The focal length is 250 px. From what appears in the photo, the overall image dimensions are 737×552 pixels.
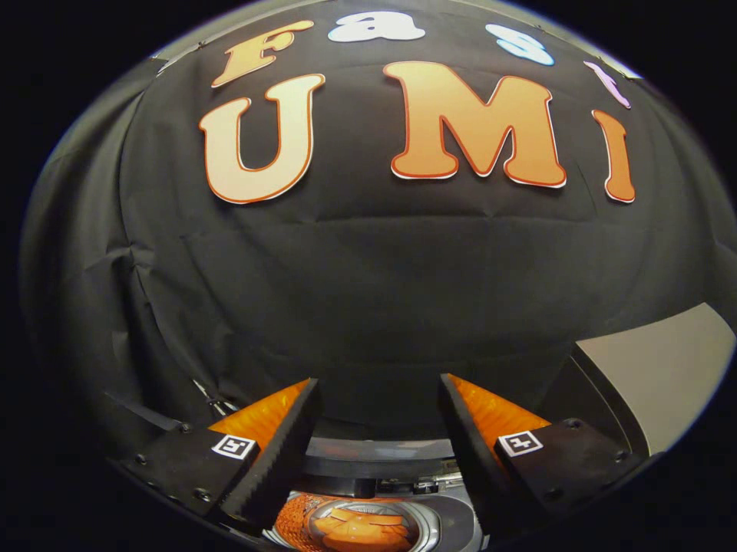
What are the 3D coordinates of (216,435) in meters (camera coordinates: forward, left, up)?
(0.066, 0.062, -0.071)

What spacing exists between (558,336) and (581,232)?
29.1 centimetres

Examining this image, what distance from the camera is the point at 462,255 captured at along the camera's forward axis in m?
0.441

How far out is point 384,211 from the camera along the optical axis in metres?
0.432

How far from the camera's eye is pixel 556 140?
330 mm

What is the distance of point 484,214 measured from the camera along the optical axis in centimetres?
40.8

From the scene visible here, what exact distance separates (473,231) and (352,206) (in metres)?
0.224

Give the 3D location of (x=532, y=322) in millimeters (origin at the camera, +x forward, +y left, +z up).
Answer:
(467, -364, -116)

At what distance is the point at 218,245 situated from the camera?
0.504m

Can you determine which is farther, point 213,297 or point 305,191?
point 213,297

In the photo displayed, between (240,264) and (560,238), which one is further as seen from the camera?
(240,264)

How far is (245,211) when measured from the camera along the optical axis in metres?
0.466

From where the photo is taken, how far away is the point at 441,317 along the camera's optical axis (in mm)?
489

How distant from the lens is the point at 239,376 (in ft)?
2.128

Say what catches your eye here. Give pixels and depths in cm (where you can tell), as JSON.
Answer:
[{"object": "black cloth wall", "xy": [375, 290], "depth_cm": 48.7}, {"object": "grey raised lid", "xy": [659, 376]}, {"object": "washing machine", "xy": [413, 460]}]

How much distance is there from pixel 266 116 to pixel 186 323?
0.631 metres

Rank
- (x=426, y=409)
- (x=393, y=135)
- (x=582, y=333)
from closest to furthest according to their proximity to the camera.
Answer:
1. (x=393, y=135)
2. (x=582, y=333)
3. (x=426, y=409)

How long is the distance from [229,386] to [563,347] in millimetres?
994
